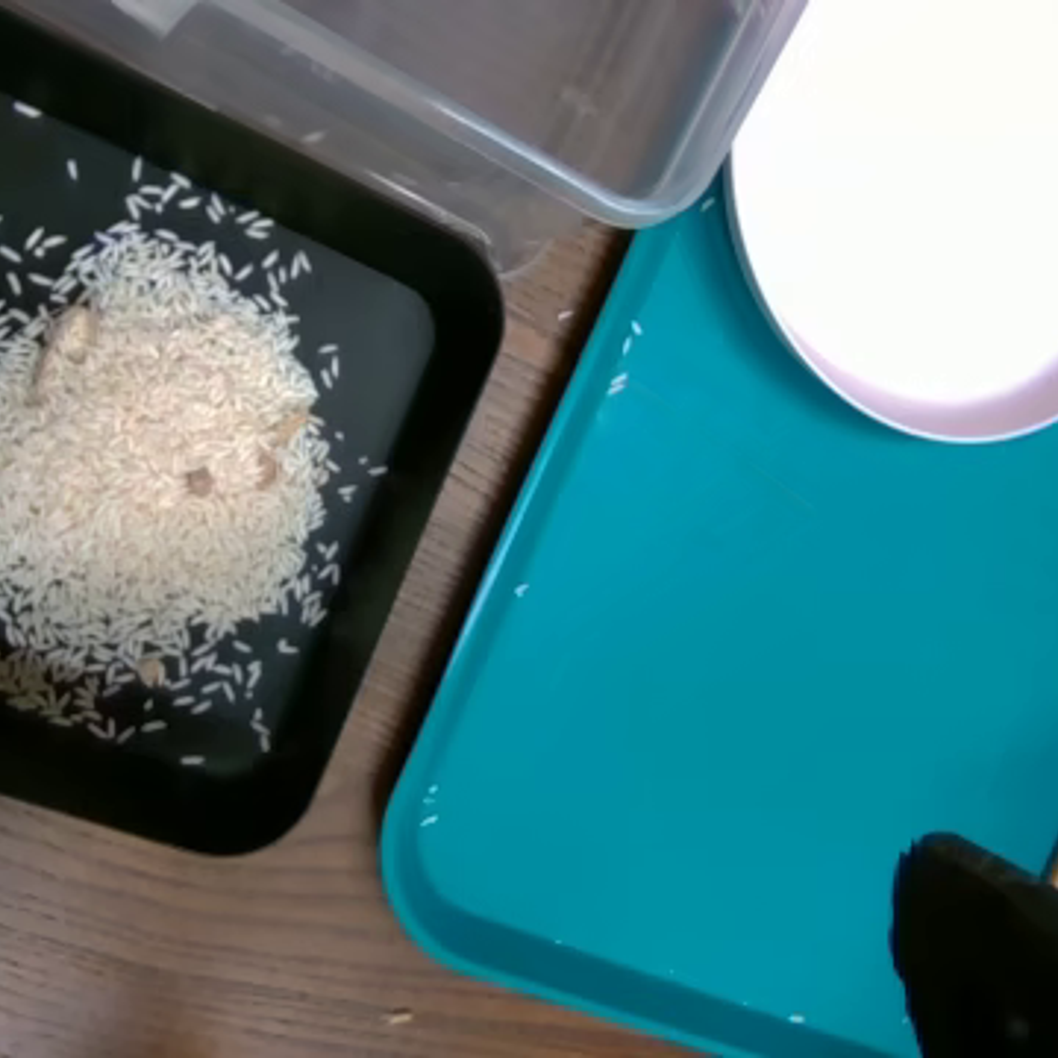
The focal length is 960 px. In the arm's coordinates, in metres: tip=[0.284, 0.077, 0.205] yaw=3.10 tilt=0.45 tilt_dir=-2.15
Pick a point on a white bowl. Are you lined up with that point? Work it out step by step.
White bowl: at (965, 157)
Where the gripper would land: (277, 590)
Error right in the picture ≈ 0.245 m
Error up in the picture ≈ 0.153 m
Picture right, in the arm's axes = (cos(yaw), sin(yaw)) = (cos(3.10), sin(3.10)) = (-0.999, 0.042)
Picture up, in the arm's axes = (-sin(yaw), cos(yaw)) = (-0.042, -0.999)
Move = error right * picture right + error up * picture up = 0.245 * (-0.999, 0.042) + 0.153 * (-0.042, -0.999) = (-0.251, -0.143) m
Goal = tip + move = (0.284, 0.077) + (-0.251, -0.143) = (0.033, -0.066) m
Distance to move = sqrt((-0.251)^2 + (-0.143)^2) = 0.289 m
Lined up (within 0.02 m)? 0.289 >= 0.02, so no
